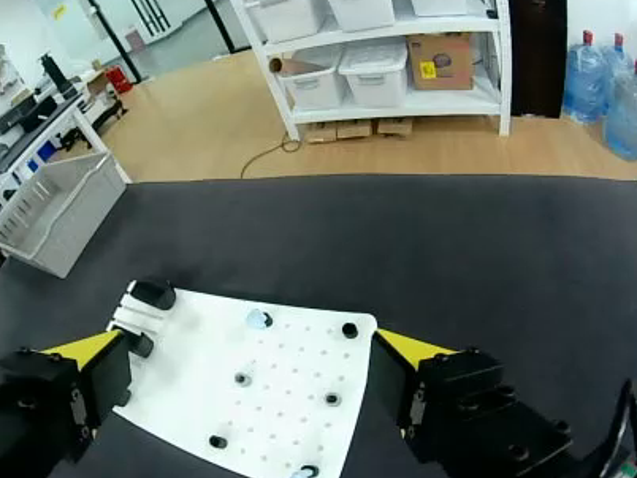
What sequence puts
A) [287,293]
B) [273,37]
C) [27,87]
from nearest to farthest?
[287,293], [273,37], [27,87]

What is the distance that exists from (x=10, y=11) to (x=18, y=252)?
5119mm

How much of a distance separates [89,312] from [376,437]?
0.385m

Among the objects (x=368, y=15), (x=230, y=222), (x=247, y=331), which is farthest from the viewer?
(x=368, y=15)

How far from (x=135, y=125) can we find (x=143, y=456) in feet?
10.685

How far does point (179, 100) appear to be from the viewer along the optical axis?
9.169 feet

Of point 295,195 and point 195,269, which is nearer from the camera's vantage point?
point 195,269

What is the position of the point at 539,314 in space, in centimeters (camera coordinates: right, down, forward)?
(19.4, 6.6, 23.9)

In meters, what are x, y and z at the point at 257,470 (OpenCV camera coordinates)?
(-0.039, 0.184, 0.215)

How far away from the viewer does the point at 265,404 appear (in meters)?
0.251

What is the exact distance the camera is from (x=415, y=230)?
330mm

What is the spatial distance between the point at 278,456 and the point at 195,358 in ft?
0.413

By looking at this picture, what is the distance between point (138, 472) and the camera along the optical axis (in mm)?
225

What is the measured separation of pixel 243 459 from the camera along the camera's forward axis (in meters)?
0.223

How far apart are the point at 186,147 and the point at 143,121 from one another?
1.096m

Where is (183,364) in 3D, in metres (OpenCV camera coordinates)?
(-0.126, 0.124, 0.289)

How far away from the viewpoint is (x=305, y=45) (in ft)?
4.374

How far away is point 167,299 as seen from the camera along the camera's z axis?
1.055ft

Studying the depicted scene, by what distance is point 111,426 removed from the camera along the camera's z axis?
0.258 meters

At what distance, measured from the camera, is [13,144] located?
140.6 cm

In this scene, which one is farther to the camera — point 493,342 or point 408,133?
point 408,133

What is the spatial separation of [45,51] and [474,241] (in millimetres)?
5473

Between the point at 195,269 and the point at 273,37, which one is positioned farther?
the point at 273,37
